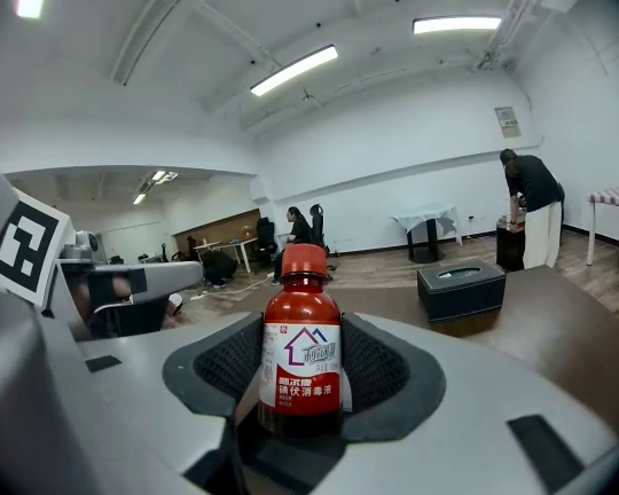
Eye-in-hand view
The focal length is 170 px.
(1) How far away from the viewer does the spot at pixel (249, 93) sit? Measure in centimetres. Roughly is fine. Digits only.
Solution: 237
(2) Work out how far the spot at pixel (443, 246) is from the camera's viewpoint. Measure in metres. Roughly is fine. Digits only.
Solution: 2.78
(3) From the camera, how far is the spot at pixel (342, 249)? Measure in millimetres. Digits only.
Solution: 3820
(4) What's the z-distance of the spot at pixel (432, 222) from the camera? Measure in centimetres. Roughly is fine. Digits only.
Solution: 236
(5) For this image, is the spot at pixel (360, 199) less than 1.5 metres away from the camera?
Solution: no
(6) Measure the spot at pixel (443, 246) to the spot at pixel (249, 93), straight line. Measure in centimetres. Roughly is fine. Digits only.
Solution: 454
